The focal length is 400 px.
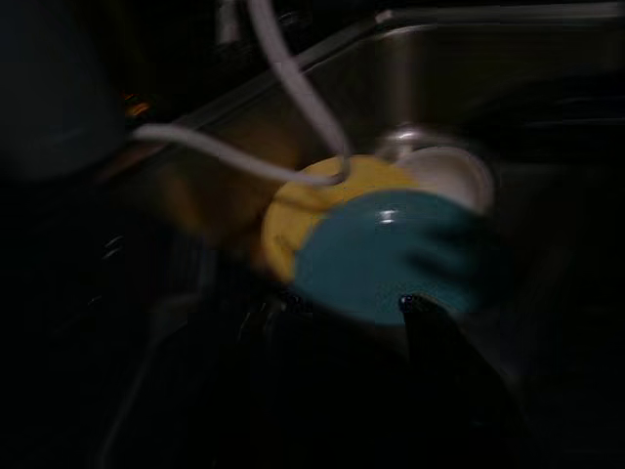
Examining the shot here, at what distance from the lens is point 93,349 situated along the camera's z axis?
177mm

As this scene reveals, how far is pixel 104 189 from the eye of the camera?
0.33 meters

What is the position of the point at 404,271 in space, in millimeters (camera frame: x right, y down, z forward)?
(86, 35, 382)

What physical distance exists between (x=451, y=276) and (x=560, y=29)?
34.4 cm

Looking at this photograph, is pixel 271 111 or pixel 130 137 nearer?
pixel 130 137

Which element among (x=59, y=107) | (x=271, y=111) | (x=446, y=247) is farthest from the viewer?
(x=271, y=111)

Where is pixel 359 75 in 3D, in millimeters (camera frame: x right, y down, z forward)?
(63, -230, 568)

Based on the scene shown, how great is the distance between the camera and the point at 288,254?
46.4 cm

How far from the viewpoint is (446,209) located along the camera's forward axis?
0.41 metres

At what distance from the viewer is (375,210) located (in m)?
0.44

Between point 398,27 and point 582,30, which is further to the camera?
point 398,27

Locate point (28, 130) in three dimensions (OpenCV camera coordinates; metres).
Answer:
(-0.219, -0.080, 0.298)

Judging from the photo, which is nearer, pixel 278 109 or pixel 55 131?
pixel 55 131

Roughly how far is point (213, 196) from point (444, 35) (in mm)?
387

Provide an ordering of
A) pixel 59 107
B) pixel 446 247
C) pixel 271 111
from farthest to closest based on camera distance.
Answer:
pixel 271 111 → pixel 446 247 → pixel 59 107

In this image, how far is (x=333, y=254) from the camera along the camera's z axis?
40.9 cm

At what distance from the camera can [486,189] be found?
461 mm

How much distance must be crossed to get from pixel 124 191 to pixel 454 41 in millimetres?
466

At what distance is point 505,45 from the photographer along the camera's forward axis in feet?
1.66

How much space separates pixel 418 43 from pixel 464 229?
1.032ft

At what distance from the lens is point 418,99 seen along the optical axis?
59.8cm

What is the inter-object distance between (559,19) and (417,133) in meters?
0.22

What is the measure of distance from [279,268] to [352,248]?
0.297 ft
